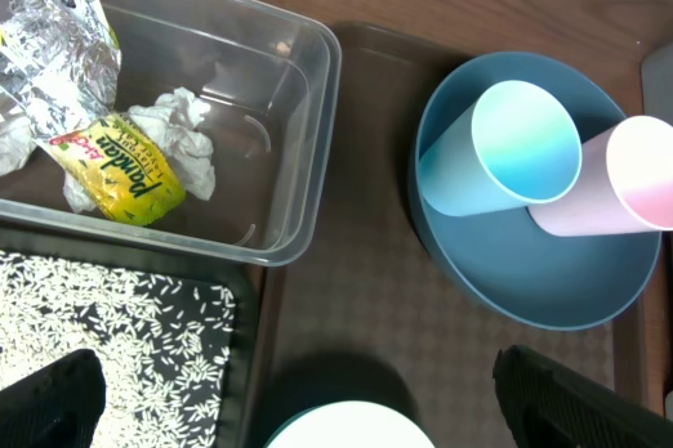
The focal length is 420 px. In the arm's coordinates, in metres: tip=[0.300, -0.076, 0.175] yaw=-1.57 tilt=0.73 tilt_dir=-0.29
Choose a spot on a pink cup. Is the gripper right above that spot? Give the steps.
Pink cup: at (636, 193)
Going straight down, the gripper lands at: (224, 338)
Gap right in the picture ≈ 0.277 m
Gap up in the picture ≈ 0.099 m
Picture right, in the arm's axes = (cos(yaw), sin(yaw)) = (cos(-1.57), sin(-1.57)) = (0.001, -1.000)
Picture up, in the arm's axes = (-sin(yaw), cos(yaw)) = (1.000, 0.001)
Move = gap right × picture right + gap up × picture up = 0.277 × (0.001, -1.000) + 0.099 × (1.000, 0.001) = (0.099, -0.277) m
New position = tip + move = (0.300, -0.076) + (0.099, -0.277) = (0.399, -0.353) m
Length of the move = √(0.099² + (-0.277)²) = 0.294 m
Lined up (within 0.02 m)? 0.294 ≥ 0.02, so no
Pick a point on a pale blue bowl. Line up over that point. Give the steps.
Pale blue bowl: at (556, 281)
Going straight down, the gripper lands at: (224, 338)
Gap right in the picture ≈ 0.249 m
Gap up in the picture ≈ 0.042 m
Picture right, in the arm's axes = (cos(yaw), sin(yaw)) = (cos(-1.57), sin(-1.57)) = (0.001, -1.000)
Picture up, in the arm's axes = (-sin(yaw), cos(yaw)) = (1.000, 0.001)
Move = gap right × picture right + gap up × picture up = 0.249 × (0.001, -1.000) + 0.042 × (1.000, 0.001) = (0.042, -0.249) m
New position = tip + move = (0.300, -0.076) + (0.042, -0.249) = (0.342, -0.325) m
Length of the move = √(0.042² + (-0.249)²) = 0.253 m
Lined up to begin with (within 0.02 m)? 0.253 ≥ 0.02, so no
